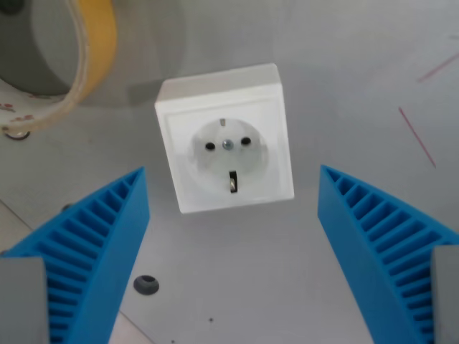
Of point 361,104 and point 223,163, point 361,104 is lower.
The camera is 24.6 cm above the table.
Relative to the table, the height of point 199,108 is 4.7 cm.
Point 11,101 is 1.9 cm above the table.
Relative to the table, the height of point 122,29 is 0.0 cm.
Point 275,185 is 4.9 cm above the table.
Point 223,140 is 3.3 cm above the table.
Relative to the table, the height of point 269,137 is 4.8 cm.
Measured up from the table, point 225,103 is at 4.6 cm.
